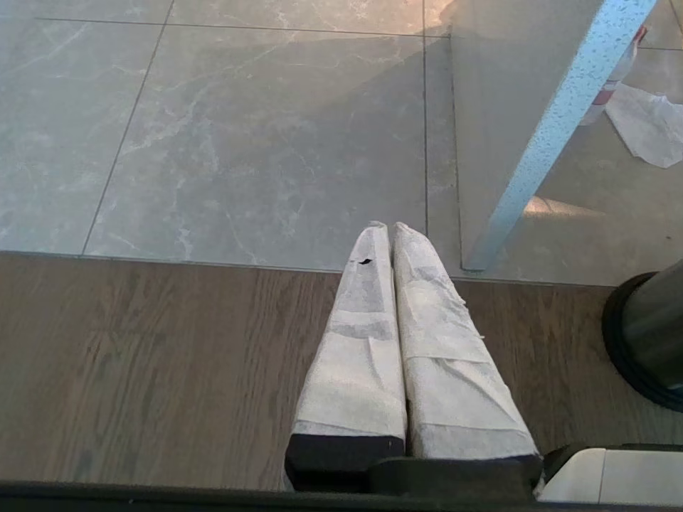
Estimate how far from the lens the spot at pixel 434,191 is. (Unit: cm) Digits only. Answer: 88.1
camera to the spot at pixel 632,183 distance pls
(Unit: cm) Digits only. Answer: 89.1
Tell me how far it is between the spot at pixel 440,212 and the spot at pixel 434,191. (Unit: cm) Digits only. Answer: 4.8
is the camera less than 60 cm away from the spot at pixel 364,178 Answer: No
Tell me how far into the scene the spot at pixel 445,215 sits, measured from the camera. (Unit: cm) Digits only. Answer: 85.6
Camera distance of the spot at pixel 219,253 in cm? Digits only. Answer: 81.6
